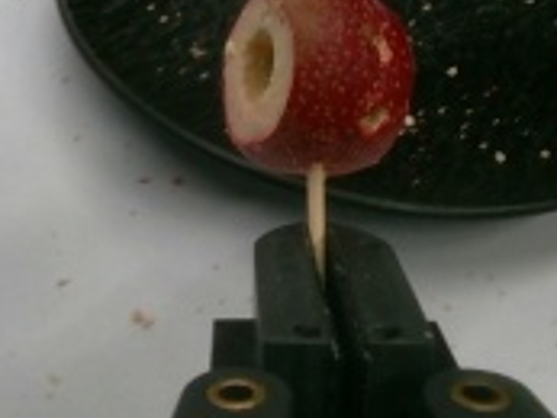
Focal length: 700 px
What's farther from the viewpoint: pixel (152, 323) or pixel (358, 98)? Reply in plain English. Pixel (152, 323).
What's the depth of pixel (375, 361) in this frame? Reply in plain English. Pixel (375, 361) sits about 8 centimetres away.
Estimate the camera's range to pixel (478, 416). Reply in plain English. I'd estimate 7 centimetres.
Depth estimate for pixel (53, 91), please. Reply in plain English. 21 centimetres.
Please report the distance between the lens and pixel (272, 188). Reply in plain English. Somewhere near 20 centimetres.
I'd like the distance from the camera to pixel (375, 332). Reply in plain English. Its depth is about 8 centimetres.
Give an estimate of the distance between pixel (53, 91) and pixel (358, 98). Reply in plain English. I'd say 15 centimetres.
